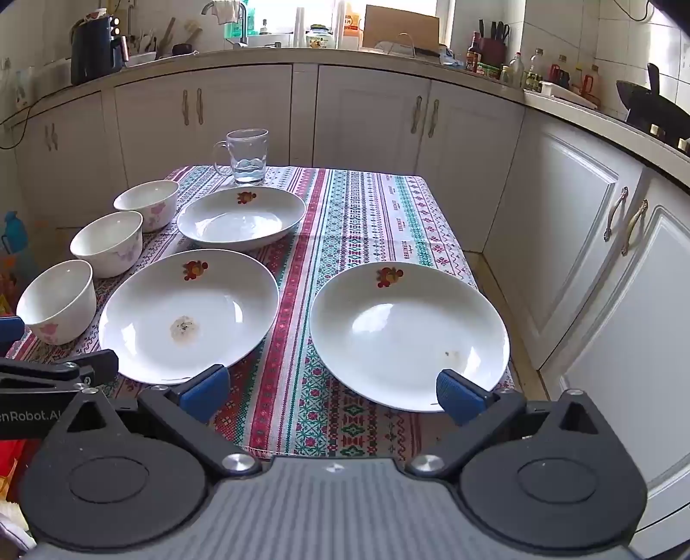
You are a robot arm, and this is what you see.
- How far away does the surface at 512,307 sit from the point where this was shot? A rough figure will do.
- That's 41 in.
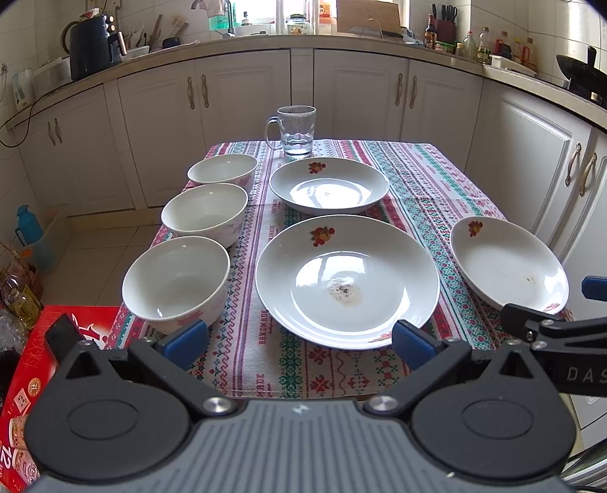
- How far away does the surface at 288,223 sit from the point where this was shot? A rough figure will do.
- That's 15 in.
